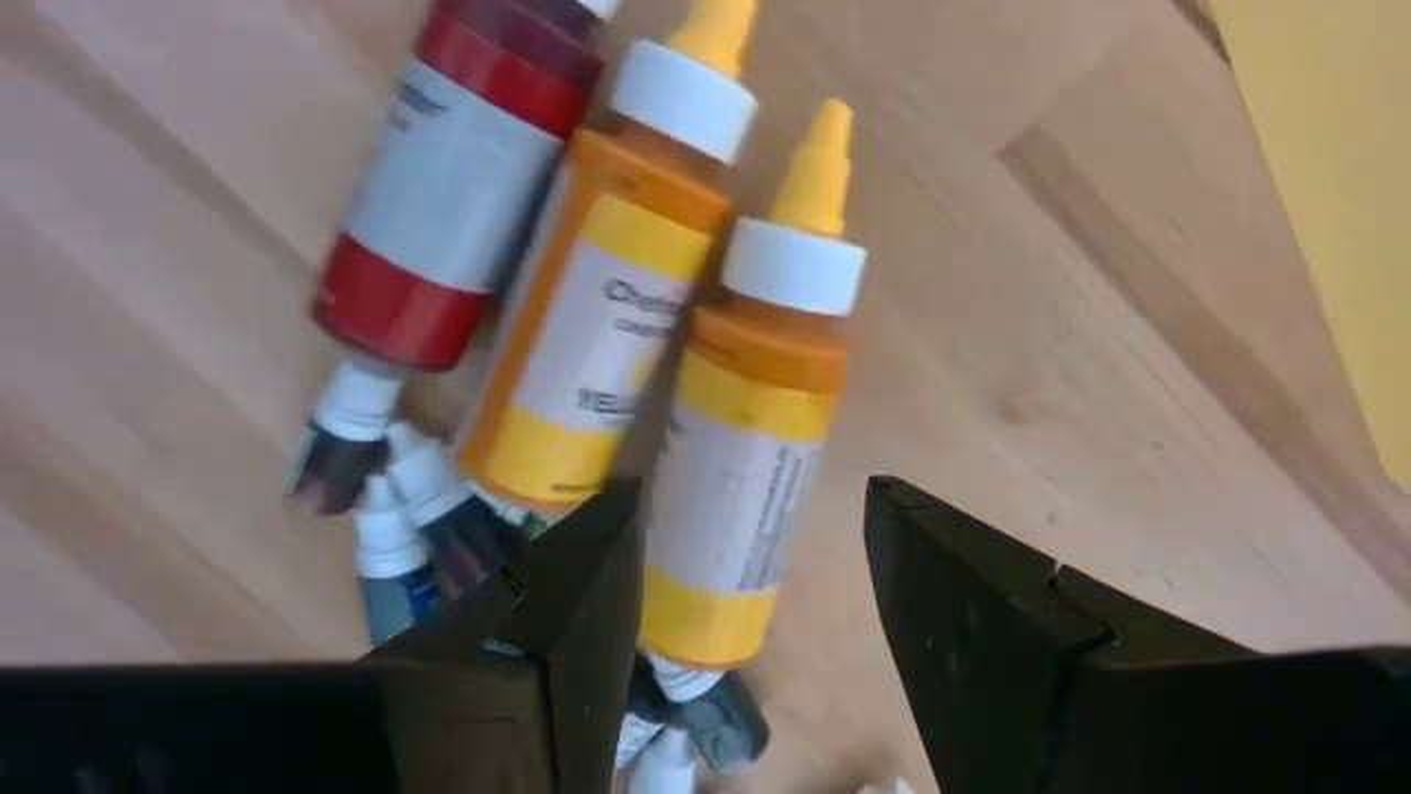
The red bottle at (x=508, y=65) stays where it is. Does the yellow-orange bottle at (x=766, y=349) need to be moved left or right to reach it? left
Is the yellow-orange bottle at (x=766, y=349) more than 16 mm in width? (Y/N) Y
To drag the red bottle at (x=508, y=65) across to the yellow-orange bottle at (x=766, y=349), does it go up or down in the image? down
